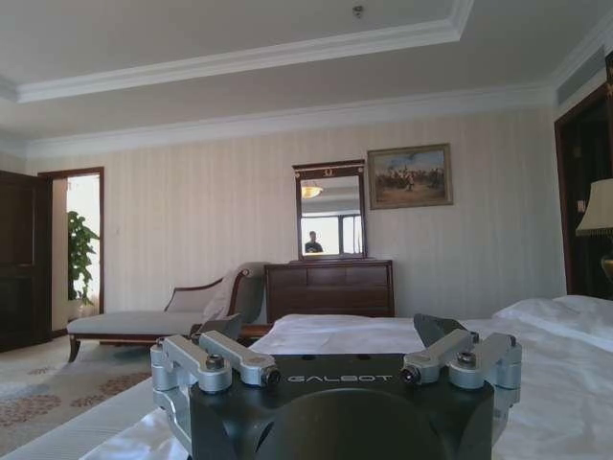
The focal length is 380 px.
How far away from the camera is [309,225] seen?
3868 mm

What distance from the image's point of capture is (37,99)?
3434 millimetres

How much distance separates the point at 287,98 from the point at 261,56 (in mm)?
667

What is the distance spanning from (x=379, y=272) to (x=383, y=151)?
4.183 feet

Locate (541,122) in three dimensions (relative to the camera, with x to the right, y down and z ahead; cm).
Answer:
(219.6, -105.7, 352.3)

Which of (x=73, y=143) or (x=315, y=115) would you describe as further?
(x=73, y=143)

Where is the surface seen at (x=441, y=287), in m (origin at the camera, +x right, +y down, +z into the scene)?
(1.276, 0.512, 3.616)

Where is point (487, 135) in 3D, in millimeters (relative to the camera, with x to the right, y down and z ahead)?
(1721, -952, 3613)

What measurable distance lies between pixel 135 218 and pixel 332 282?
8.089 ft

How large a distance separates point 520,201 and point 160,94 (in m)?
3.488

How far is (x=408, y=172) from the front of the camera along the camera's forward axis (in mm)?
3730

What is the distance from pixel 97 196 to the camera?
14.931 ft

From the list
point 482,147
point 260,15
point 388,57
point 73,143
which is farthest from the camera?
point 73,143

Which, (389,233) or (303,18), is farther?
(389,233)

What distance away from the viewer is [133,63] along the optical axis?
3116mm

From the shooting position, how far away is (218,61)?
3085 millimetres

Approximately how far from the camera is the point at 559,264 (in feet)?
11.235

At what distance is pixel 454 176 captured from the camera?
365.3 centimetres

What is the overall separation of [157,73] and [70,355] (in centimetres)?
271.6

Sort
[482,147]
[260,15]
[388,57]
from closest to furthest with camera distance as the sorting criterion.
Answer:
[260,15] < [388,57] < [482,147]

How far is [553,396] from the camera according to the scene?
794 mm

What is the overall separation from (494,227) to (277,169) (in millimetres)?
2229

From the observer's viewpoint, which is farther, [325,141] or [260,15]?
[325,141]
